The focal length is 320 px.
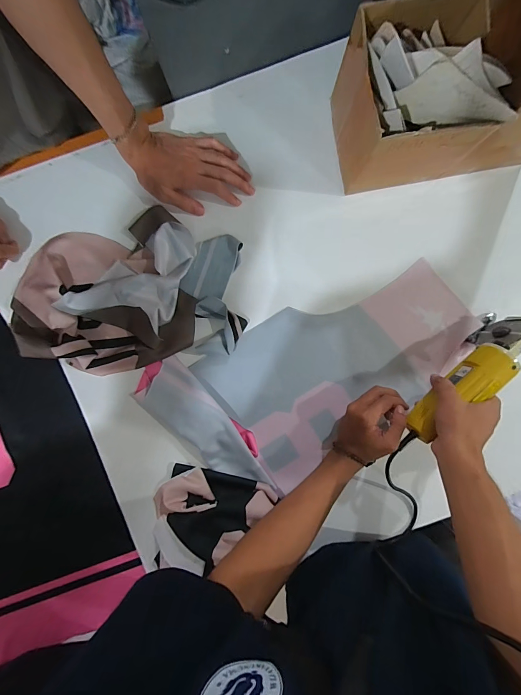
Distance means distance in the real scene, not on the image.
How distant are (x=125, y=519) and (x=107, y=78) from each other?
2.116 feet

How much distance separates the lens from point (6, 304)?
0.51 metres

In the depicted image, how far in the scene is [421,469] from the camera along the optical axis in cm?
53.1

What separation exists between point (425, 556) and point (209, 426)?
1.237 feet

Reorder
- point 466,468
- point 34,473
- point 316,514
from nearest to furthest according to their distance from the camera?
point 466,468 → point 316,514 → point 34,473

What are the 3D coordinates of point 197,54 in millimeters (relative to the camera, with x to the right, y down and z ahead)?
(-89, -410, 443)

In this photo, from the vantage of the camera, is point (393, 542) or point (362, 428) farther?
point (393, 542)

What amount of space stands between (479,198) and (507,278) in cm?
14.3

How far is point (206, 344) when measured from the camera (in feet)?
1.71

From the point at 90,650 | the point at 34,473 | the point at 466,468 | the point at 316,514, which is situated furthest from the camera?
the point at 34,473

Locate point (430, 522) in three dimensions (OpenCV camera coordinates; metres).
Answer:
(0.288, 0.296, 0.533)

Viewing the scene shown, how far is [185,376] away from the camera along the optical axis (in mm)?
520

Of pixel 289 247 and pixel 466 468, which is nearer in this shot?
pixel 466 468

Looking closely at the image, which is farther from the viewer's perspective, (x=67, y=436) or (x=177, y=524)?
(x=67, y=436)

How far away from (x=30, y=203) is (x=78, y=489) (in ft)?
1.73

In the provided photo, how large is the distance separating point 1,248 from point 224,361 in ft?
1.24

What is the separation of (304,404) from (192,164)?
1.355 ft

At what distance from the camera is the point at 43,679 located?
45.9 cm

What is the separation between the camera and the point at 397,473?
535mm

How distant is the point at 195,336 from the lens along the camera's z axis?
1.695ft

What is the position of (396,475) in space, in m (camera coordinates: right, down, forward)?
(0.231, 0.217, 0.535)

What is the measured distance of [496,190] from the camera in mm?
499

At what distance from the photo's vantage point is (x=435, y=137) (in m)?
0.37
